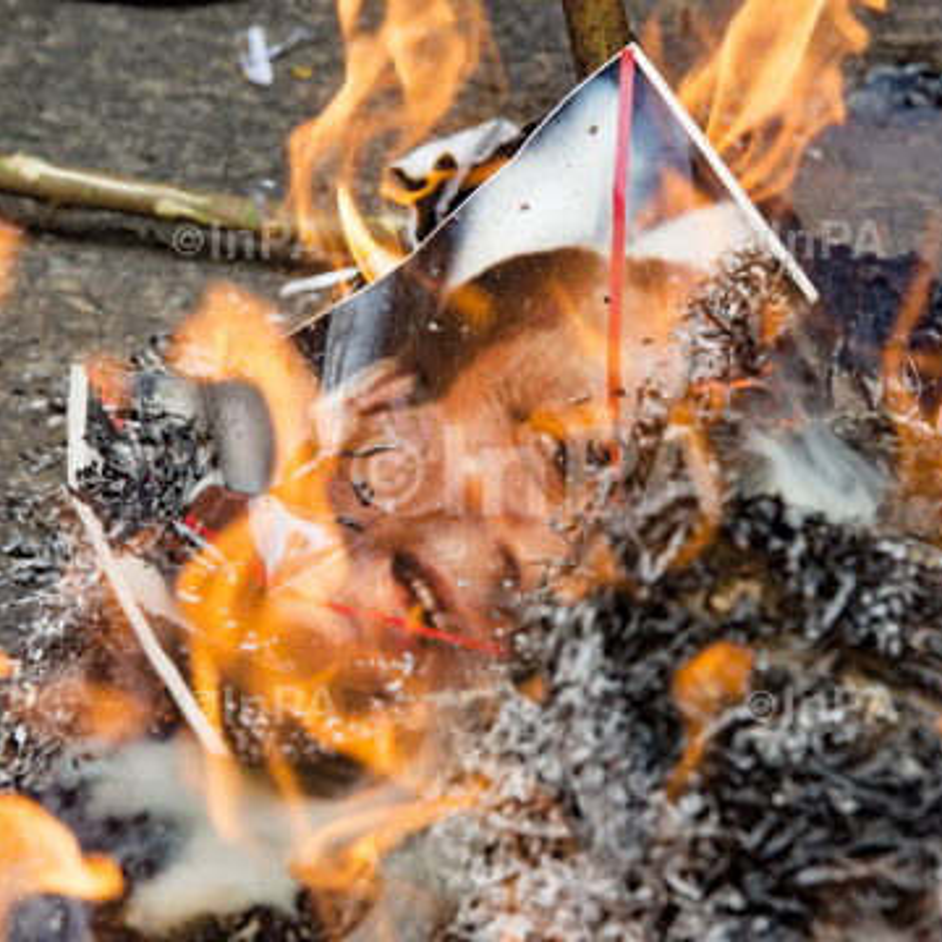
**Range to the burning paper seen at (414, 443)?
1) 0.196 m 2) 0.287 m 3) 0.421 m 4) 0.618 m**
4) 0.618 m

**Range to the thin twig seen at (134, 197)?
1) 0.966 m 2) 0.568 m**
1) 0.966 m

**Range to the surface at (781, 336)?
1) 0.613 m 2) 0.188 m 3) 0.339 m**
1) 0.613 m

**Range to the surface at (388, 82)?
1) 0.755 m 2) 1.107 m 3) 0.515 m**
2) 1.107 m

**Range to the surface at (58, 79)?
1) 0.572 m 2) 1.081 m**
2) 1.081 m

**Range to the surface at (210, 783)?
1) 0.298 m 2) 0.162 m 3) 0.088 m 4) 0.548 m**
4) 0.548 m

